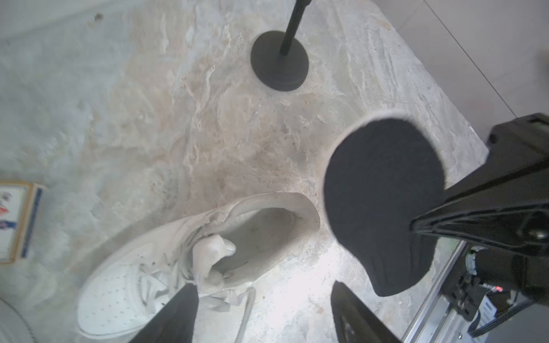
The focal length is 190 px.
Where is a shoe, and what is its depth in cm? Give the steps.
Position in the image: (124, 277)
Endpoints: (77, 304), (319, 224)
Apparent span = sqrt((319 - 77)**2 + (304 - 224)**2) = 255 px
True span ~ 26.2 cm
Depth = focal length * true span / apparent span = 190 * 26.2 / 255 = 19.5 cm
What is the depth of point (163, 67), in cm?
30.6
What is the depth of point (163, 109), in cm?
29.3
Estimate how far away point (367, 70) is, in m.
0.427
